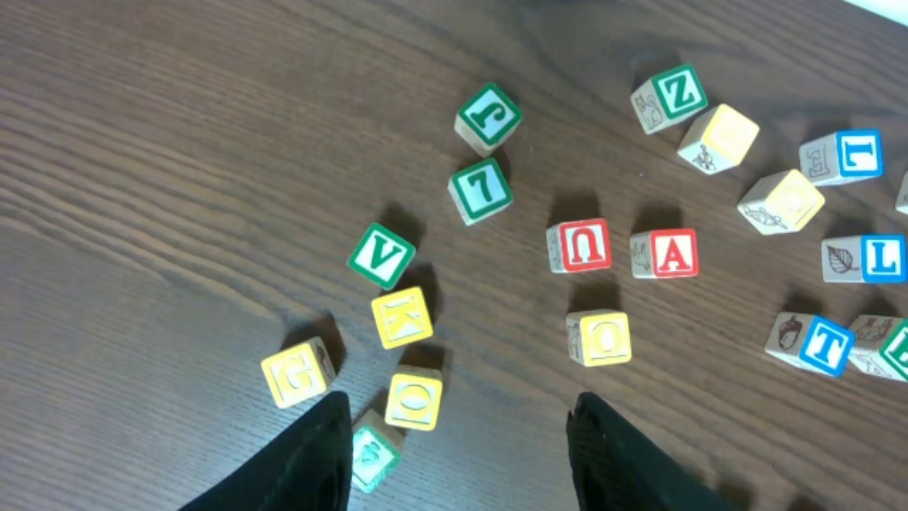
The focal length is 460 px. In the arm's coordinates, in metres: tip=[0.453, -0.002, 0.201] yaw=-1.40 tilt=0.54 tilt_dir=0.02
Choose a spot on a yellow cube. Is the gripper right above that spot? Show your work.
Yellow cube: pixel (399, 307)
Spot straight below the gripper: (427, 336)
Offset right in the image ≈ -0.016 m
Offset up in the image ≈ 0.017 m
Image right, in the arm's axes = (cos(yaw), sin(yaw)) = (cos(-1.40), sin(-1.40)) = (0.170, -0.985)
Image up, in the arm's axes = (-sin(yaw), cos(yaw)) = (0.985, 0.170)
Move = offset right × image right + offset up × image up = -0.016 × (0.170, -0.985) + 0.017 × (0.985, 0.170) = (0.014, 0.019) m
Target = tip + move = (0.453, -0.002) + (0.014, 0.019) = (0.467, 0.017) m
Distance to move = √(0.014² + 0.019²) = 0.024 m
Lined up (within 0.02 m)? 0.024 ≥ 0.02, so no
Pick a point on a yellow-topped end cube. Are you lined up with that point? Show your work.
Yellow-topped end cube: pixel (598, 327)
Spot straight below the gripper: (427, 336)
Offset right in the image ≈ 0.102 m
Offset up in the image ≈ 0.007 m
Image right, in the arm's axes = (cos(yaw), sin(yaw)) = (cos(-1.40), sin(-1.40)) = (0.170, -0.985)
Image up, in the arm's axes = (-sin(yaw), cos(yaw)) = (0.985, 0.170)
Move = offset right × image right + offset up × image up = 0.102 × (0.170, -0.985) + 0.007 × (0.985, 0.170) = (0.024, -0.099) m
Target = tip + move = (0.453, -0.002) + (0.024, -0.099) = (0.477, -0.101) m
Distance to move = √(0.024² + (-0.099)²) = 0.102 m
Lined up (within 0.02 m)? 0.102 ≥ 0.02, so no
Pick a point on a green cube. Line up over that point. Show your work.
Green cube: pixel (383, 254)
Spot straight below the gripper: (427, 336)
Offset right in the image ≈ -0.026 m
Offset up in the image ≈ 0.047 m
Image right, in the arm's axes = (cos(yaw), sin(yaw)) = (cos(-1.40), sin(-1.40)) = (0.170, -0.985)
Image up, in the arm's axes = (-sin(yaw), cos(yaw)) = (0.985, 0.170)
Move = offset right × image right + offset up × image up = -0.026 × (0.170, -0.985) + 0.047 × (0.985, 0.170) = (0.042, 0.034) m
Target = tip + move = (0.453, -0.002) + (0.042, 0.034) = (0.495, 0.032) m
Distance to move = √(0.042² + 0.034²) = 0.054 m
Lined up before the move (within 0.02 m)? 0.054 ≥ 0.02, so no
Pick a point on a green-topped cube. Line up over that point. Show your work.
Green-topped cube: pixel (477, 185)
Spot straight below the gripper: (427, 336)
Offset right in the image ≈ 0.028 m
Offset up in the image ≈ 0.090 m
Image right, in the arm's axes = (cos(yaw), sin(yaw)) = (cos(-1.40), sin(-1.40)) = (0.170, -0.985)
Image up, in the arm's axes = (-sin(yaw), cos(yaw)) = (0.985, 0.170)
Move = offset right × image right + offset up × image up = 0.028 × (0.170, -0.985) + 0.090 × (0.985, 0.170) = (0.093, -0.012) m
Target = tip + move = (0.453, -0.002) + (0.093, -0.012) = (0.546, -0.014) m
Distance to move = √(0.093² + (-0.012)²) = 0.094 m
Lined up before the move (within 0.02 m)? 0.094 ≥ 0.02, so no
